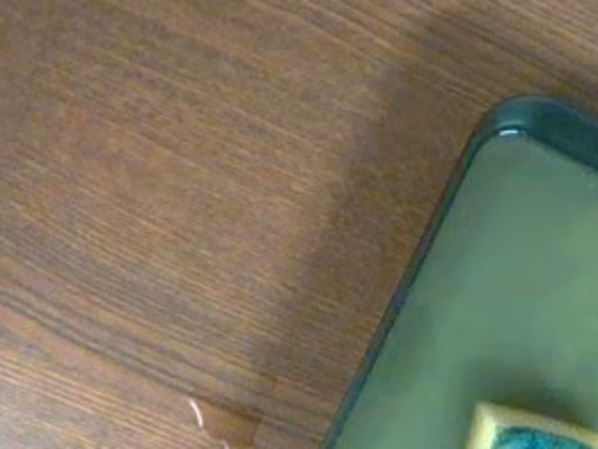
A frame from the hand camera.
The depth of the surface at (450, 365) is 312 millimetres.
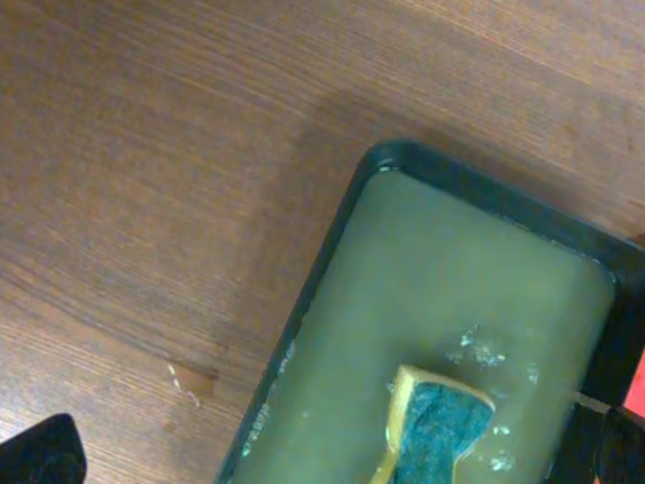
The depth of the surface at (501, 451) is 307 millimetres.
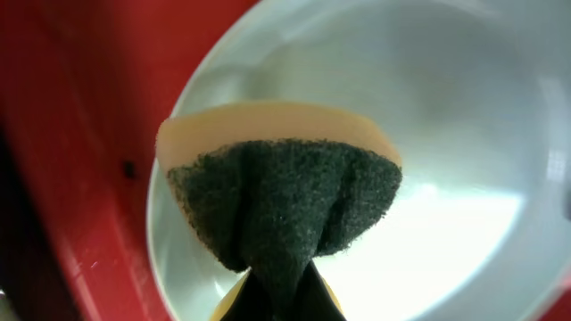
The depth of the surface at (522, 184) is 137 millimetres.
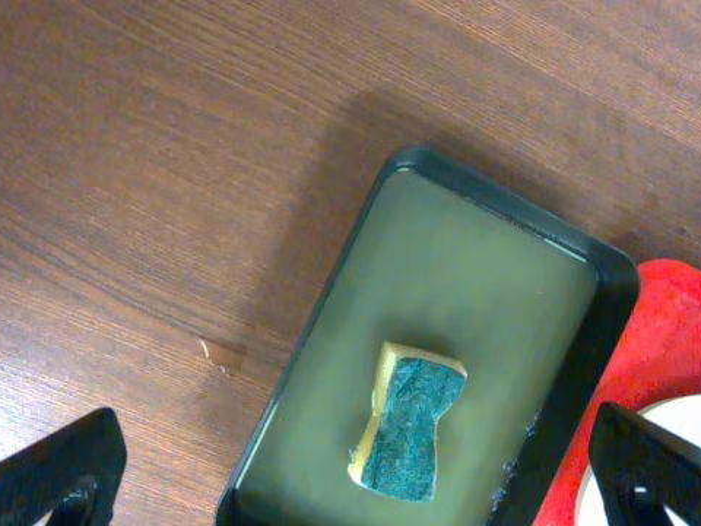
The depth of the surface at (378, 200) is 321 millimetres.
